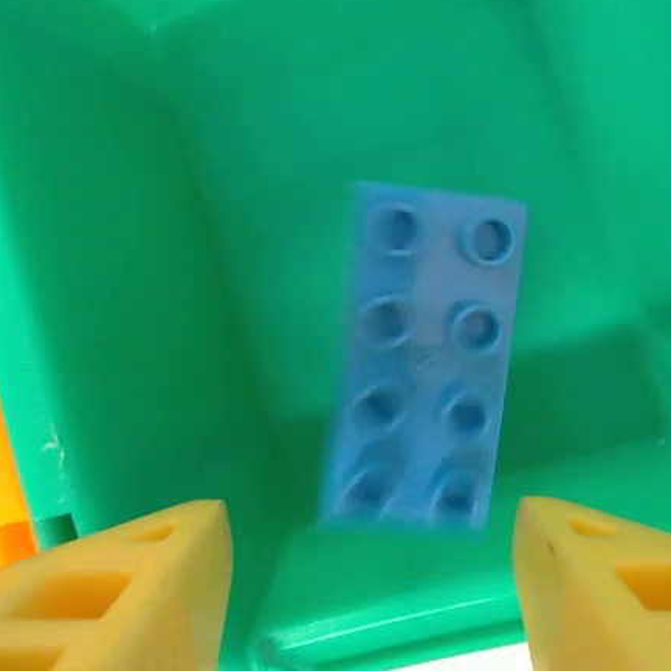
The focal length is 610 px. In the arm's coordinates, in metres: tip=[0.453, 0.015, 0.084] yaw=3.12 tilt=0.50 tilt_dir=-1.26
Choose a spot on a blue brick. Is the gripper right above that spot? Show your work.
Blue brick: at (422, 354)
Spot straight below the gripper: (400, 466)
Offset right in the picture: about 0.004 m
Offset up in the picture: about 0.024 m
Picture right, in the arm's axes = (cos(yaw), sin(yaw)) = (cos(3.12), sin(3.12)) = (-1.000, 0.022)
Picture up, in the arm's axes = (-sin(yaw), cos(yaw)) = (-0.022, -1.000)
Move = offset right * picture right + offset up * picture up = 0.004 * (-1.000, 0.022) + 0.024 * (-0.022, -1.000) = (-0.005, -0.024) m
Target = tip + move = (0.453, 0.015) + (-0.005, -0.024) = (0.448, -0.009) m
Length of the move = sqrt((-0.005)^2 + (-0.024)^2) = 0.025 m
Lined up (within 0.02 m)? 0.025 >= 0.02, so no
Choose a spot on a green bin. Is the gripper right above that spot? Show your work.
Green bin: at (73, 237)
Spot straight below the gripper: (400, 466)
Offset right in the picture: about -0.052 m
Offset up in the picture: about 0.047 m
Picture right, in the arm's axes = (cos(yaw), sin(yaw)) = (cos(3.12), sin(3.12)) = (-1.000, 0.022)
Picture up, in the arm's axes = (-sin(yaw), cos(yaw)) = (-0.022, -1.000)
Move = offset right * picture right + offset up * picture up = -0.052 * (-1.000, 0.022) + 0.047 * (-0.022, -1.000) = (0.051, -0.048) m
Target = tip + move = (0.453, 0.015) + (0.051, -0.048) = (0.504, -0.033) m
Length of the move = sqrt(0.051^2 + (-0.048)^2) = 0.070 m
Lined up (within 0.02 m)? 0.070 >= 0.02, so no
